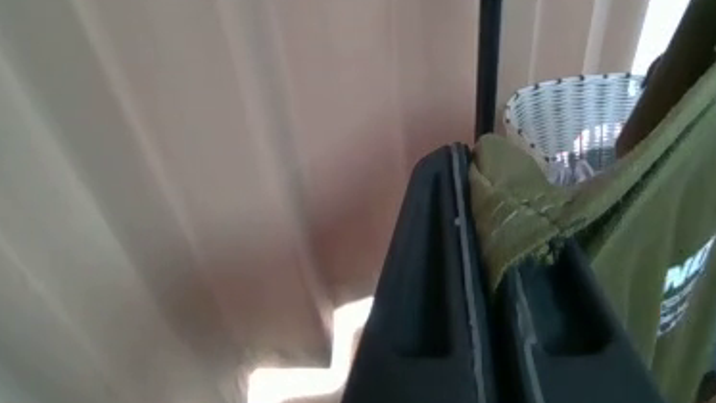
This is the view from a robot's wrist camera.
What is the depth value of the point at (348, 104)?
A: 2.547 m
B: 4.413 m
C: 1.470 m
D: 0.848 m
D

What is the depth value of the point at (68, 73)?
A: 0.587 m
B: 0.304 m
A

What is the depth value of the point at (281, 327)?
A: 0.708 m
B: 1.420 m
C: 1.003 m
C

What is the depth value of the point at (490, 100)?
A: 0.412 m
B: 0.657 m
C: 0.258 m
B

What is the depth value of the point at (281, 66)?
A: 1.142 m
B: 0.754 m
B

What is the depth value of the point at (185, 263)?
A: 0.409 m
B: 0.815 m
C: 1.622 m
D: 3.227 m
B

